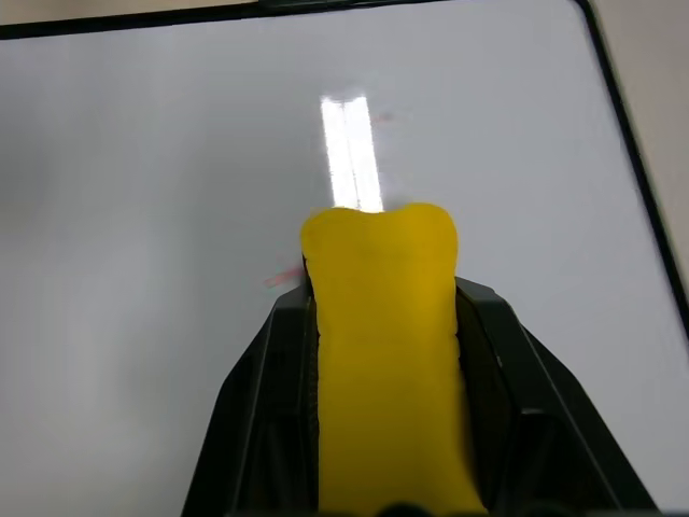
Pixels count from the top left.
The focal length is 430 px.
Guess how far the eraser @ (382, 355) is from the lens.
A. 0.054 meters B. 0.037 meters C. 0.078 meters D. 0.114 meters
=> C.
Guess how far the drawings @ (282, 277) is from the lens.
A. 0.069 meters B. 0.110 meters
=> B.
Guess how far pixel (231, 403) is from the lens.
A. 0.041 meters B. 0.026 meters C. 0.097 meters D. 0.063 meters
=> D.
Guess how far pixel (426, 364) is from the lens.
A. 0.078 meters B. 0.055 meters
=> A.
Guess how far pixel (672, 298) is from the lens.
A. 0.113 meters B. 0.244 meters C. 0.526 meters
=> A.
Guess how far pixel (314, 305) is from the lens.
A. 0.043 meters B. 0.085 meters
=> B.
